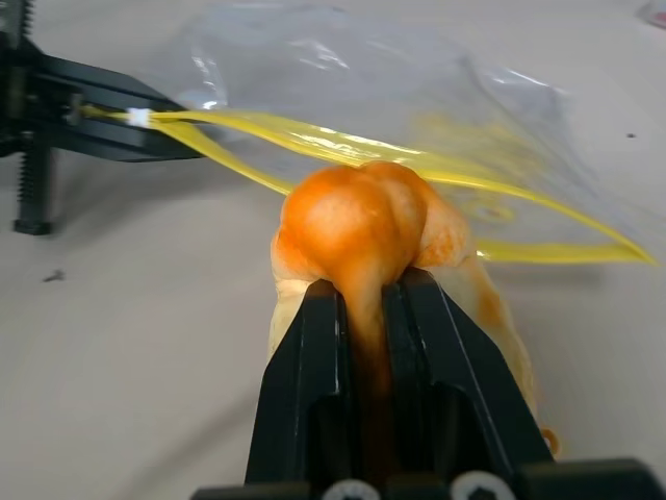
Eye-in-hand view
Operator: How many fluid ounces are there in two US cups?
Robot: Two US cups contain 16 US fluid ounces.
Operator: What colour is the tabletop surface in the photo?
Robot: The surface is a pale greyish white.
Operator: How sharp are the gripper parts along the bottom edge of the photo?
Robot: Somewhat blurry
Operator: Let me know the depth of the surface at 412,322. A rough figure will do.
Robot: 7cm
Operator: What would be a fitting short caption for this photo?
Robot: Robot grippers handling food and a bag
